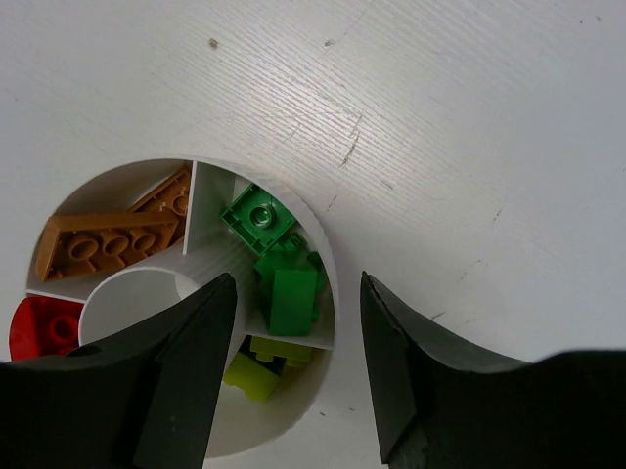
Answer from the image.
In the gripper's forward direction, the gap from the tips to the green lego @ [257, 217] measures 6.6cm.
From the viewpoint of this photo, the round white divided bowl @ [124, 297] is 15.7cm away.
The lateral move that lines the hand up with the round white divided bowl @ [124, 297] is 7.2cm left.
